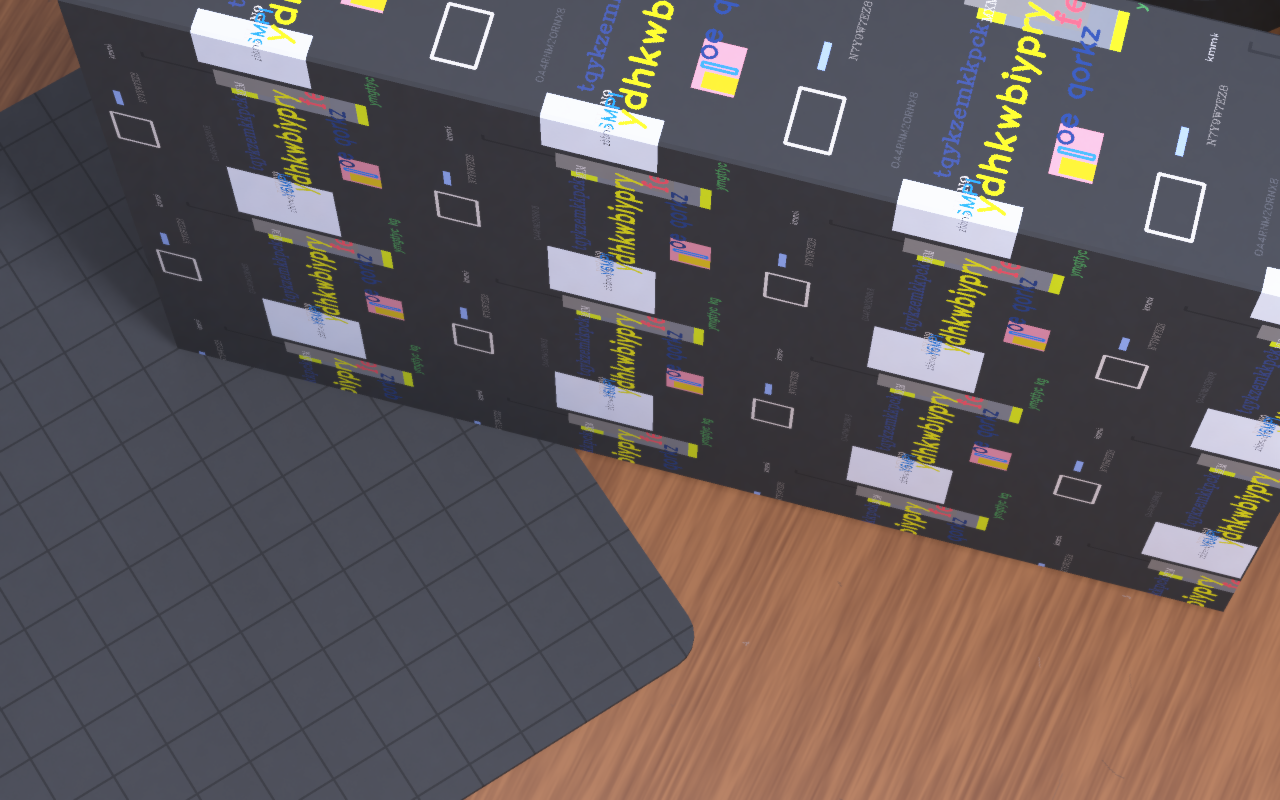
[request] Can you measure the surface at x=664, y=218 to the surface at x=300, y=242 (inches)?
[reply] ~4.4in
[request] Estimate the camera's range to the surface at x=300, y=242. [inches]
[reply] ~30.6in
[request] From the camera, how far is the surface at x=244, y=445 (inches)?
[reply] ~33.9in
